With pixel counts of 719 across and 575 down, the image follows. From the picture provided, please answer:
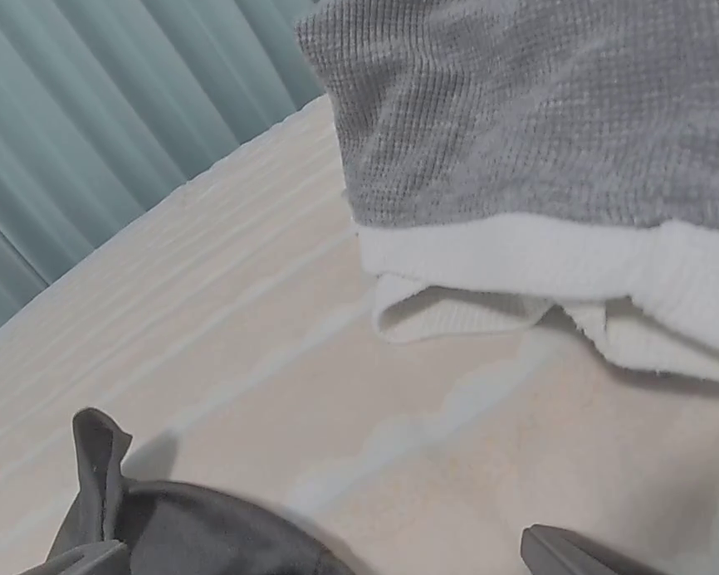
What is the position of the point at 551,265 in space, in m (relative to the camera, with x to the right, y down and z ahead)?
(0.051, -0.006, 0.110)

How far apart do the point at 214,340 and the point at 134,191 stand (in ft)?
3.966

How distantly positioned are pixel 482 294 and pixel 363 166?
3.14 inches

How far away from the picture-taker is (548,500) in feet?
0.288

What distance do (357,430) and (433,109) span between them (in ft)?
0.401

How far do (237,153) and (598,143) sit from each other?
866mm

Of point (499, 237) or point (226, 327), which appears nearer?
point (499, 237)

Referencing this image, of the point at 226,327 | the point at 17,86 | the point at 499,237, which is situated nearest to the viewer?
the point at 499,237

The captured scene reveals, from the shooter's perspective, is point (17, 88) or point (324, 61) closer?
point (324, 61)

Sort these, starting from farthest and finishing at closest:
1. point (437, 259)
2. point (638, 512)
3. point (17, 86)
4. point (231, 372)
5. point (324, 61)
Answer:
1. point (17, 86)
2. point (231, 372)
3. point (324, 61)
4. point (437, 259)
5. point (638, 512)

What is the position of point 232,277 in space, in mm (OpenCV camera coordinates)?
(-88, -8, 292)

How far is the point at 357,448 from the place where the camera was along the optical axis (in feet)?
0.411

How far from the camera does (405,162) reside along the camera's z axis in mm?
172

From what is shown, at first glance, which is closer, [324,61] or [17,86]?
[324,61]

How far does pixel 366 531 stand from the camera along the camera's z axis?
0.101m

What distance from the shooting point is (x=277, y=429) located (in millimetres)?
148

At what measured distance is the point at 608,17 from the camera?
0.353ft

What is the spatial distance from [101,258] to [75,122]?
2.111 feet

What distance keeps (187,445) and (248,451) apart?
3.7 cm

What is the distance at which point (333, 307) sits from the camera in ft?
0.645

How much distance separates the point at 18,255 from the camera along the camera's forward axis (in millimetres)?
1163

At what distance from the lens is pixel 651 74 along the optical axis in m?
0.097

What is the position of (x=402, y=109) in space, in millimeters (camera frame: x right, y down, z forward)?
(18, -71, 169)
